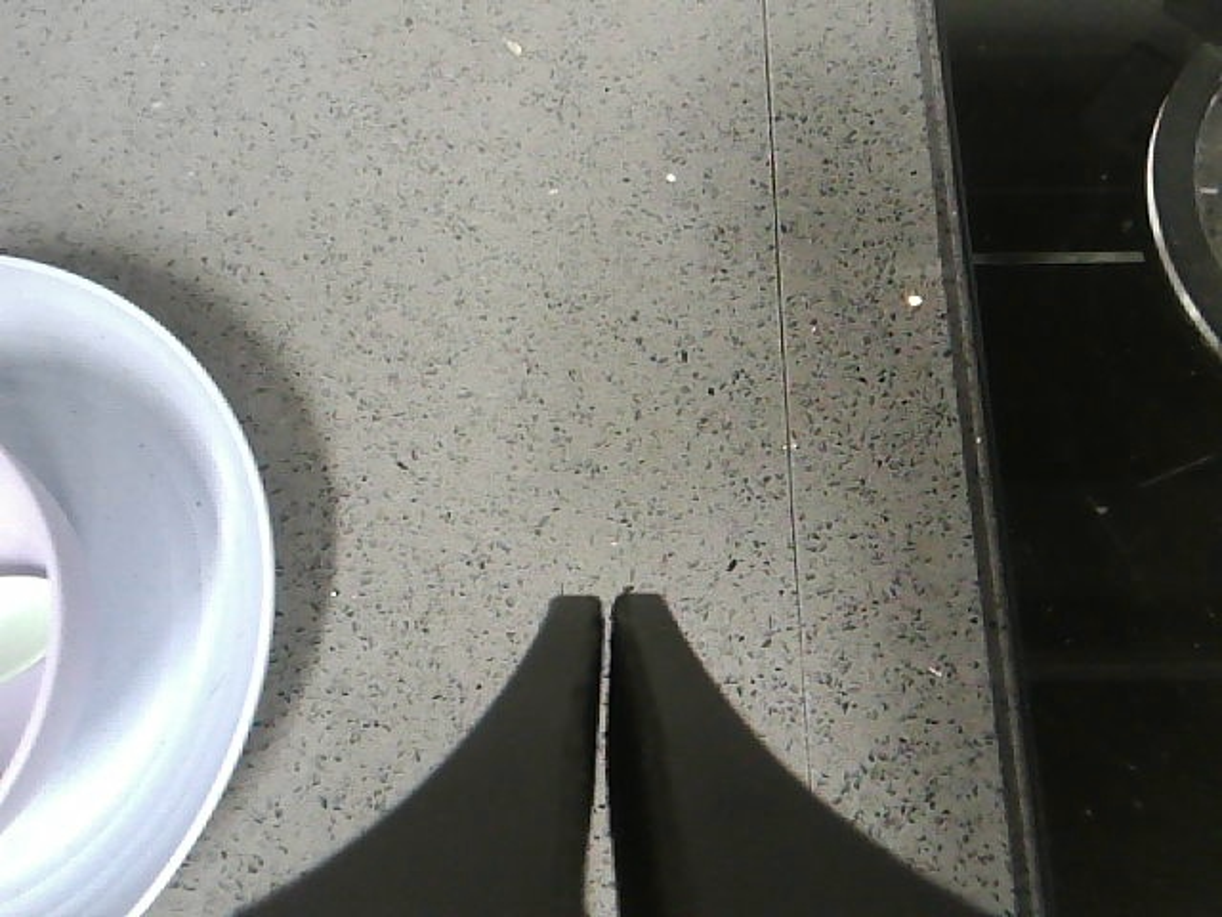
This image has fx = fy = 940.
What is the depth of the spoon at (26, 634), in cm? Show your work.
Real span: about 2.7 cm
Edges: (26, 575), (26, 669)
Apparent span = 669 - 575 = 94 px
Distance from the camera = focal length * real span / apparent span = 940 * 2.7 / 94 = 27.0 cm
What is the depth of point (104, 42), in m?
0.352
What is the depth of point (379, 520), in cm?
29.3
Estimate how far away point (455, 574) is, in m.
0.287
